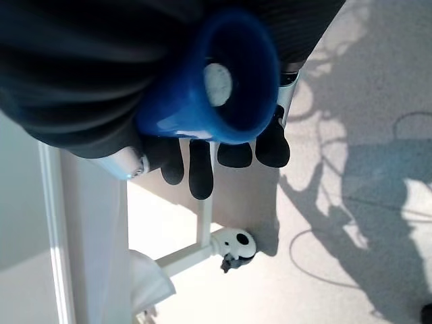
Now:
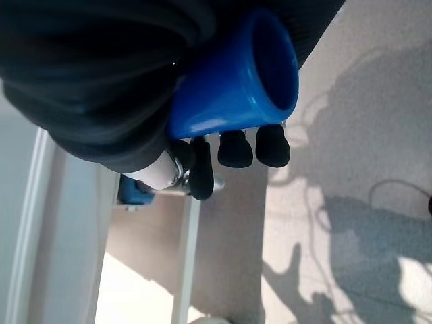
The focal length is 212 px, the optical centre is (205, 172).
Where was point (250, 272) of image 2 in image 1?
[267, 191]
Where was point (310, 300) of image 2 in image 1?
[325, 212]
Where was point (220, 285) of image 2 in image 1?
[238, 204]
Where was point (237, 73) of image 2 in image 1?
on the gripper
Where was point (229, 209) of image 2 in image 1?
hidden
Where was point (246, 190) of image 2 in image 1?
hidden
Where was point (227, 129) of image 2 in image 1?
on the gripper
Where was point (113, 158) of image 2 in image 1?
on the gripper
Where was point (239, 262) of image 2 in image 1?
[256, 183]
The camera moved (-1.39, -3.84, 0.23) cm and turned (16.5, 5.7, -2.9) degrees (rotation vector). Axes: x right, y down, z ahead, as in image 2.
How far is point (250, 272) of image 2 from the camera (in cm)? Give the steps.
Match in image 1: (267, 191)
Lens distortion: small
With the camera's turn undone = (267, 191) rotated by (-16.5, -5.7, 2.9) degrees = (245, 258)
Disparity in y = 258 - 272 = -14 px
Pixels from centre = 258 - 172 = 86 px
Depth = (focal length × move down - pixels from centre × move ahead) / disparity = (212 × (-3.84) - 86 × 0.23) / (-14) = (-814.08 - 19.78) / (-14) = -833.86 / (-14) = 59.6 cm
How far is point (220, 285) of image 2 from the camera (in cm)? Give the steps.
Match in image 1: (238, 204)
Lens distortion: small
With the camera's turn undone = (238, 204) rotated by (-16.5, -5.7, 2.9) degrees = (215, 272)
Disparity in y = 272 - 285 = -13 px
Pixels from centre = 272 - 172 = 100 px
Depth = (focal length × move down - pixels from centre × move ahead) / disparity = (212 × (-3.84) - 100 × 0.23) / (-13) = (-814.08 - 23) / (-13) = -837.08 / (-13) = 64.4 cm
